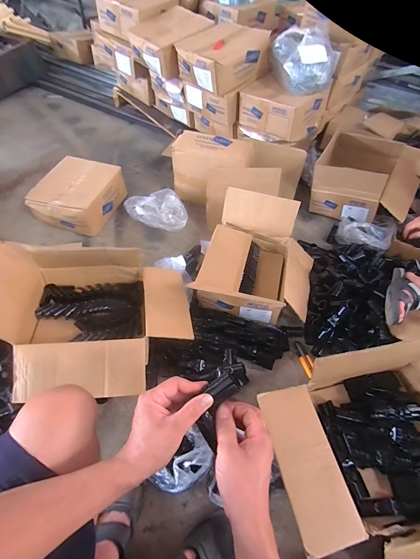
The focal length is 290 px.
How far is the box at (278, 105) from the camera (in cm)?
127.3
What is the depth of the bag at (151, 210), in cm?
119.3
